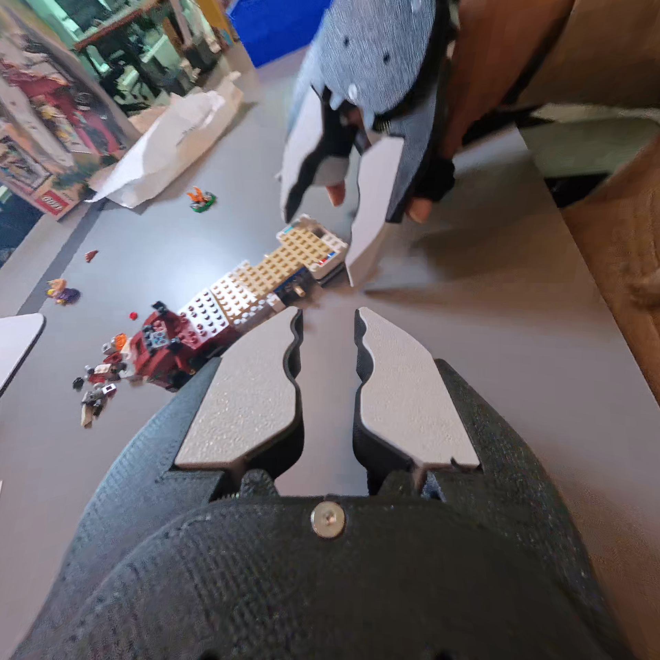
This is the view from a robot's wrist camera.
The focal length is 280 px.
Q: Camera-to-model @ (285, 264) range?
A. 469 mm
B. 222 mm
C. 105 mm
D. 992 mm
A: B
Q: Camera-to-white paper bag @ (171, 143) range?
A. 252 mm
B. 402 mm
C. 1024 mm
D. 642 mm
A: B
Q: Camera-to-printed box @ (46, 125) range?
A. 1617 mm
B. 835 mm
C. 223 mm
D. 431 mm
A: D
